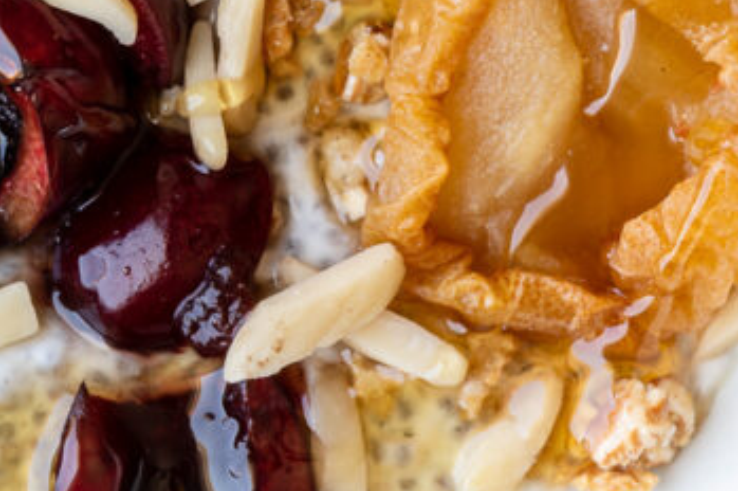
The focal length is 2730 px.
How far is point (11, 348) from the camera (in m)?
0.24
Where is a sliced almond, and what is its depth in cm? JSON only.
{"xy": [394, 341], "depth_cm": 24.1}
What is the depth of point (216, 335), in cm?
24.3
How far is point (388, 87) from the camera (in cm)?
24.1
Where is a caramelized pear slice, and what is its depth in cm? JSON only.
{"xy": [576, 100], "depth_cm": 24.0}
